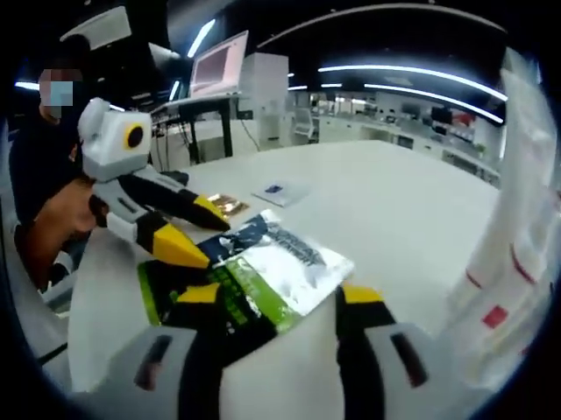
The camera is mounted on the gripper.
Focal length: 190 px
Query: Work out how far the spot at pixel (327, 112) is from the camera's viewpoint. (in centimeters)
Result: About 450.4 cm.
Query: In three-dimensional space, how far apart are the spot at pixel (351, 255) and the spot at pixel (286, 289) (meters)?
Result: About 0.070 m.
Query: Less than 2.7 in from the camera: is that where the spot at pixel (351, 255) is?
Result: No.
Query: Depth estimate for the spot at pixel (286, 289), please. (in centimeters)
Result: About 12.4 cm.
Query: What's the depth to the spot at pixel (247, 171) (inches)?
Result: About 14.3 in.
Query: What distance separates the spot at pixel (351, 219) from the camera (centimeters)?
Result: About 20.5 cm.
